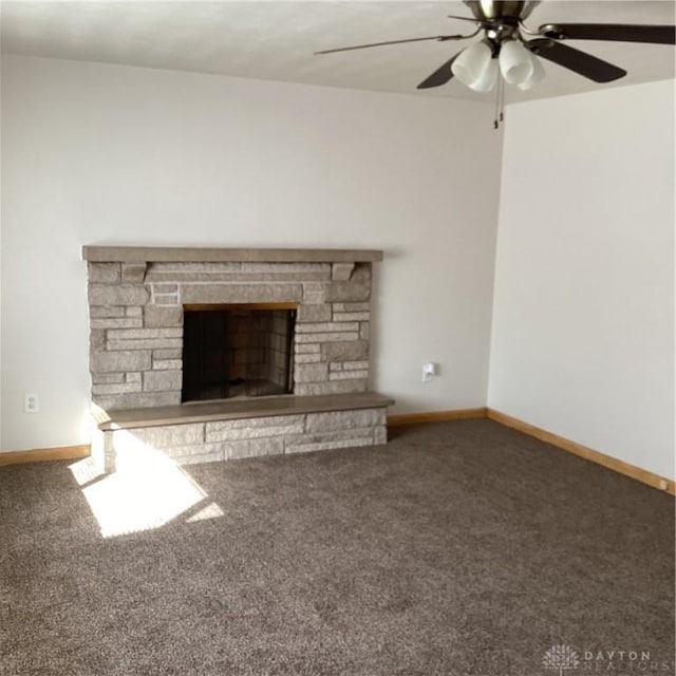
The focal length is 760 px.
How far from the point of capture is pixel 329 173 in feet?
15.6

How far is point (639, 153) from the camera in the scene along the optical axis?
4.22 meters

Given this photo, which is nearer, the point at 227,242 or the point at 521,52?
the point at 521,52

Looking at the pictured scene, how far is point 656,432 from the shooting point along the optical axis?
421cm

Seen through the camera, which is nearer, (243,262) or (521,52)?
(521,52)

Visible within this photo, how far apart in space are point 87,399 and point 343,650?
2375 millimetres

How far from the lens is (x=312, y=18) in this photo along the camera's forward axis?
299 cm

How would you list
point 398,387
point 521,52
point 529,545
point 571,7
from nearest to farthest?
point 521,52 → point 571,7 → point 529,545 → point 398,387

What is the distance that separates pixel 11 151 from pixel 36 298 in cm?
78

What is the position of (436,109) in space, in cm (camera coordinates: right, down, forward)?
(65, -150, 498)

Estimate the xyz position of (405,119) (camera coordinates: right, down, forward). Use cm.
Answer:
(43, -141, 491)

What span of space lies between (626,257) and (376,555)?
2.31m

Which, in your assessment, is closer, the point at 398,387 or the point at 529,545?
the point at 529,545

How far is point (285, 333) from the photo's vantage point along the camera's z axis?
479 centimetres

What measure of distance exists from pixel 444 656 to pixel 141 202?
2930 mm

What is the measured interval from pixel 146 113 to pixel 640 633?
11.5ft

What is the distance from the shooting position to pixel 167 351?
14.3 feet

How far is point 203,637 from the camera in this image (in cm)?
258

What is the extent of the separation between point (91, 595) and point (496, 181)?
3800 millimetres

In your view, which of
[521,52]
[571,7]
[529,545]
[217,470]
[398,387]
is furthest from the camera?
[398,387]

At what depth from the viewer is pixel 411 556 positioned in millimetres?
3252

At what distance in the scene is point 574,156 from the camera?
4668 millimetres

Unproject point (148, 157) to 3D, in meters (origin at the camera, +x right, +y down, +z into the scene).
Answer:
(-1.07, -1.02, 4.27)
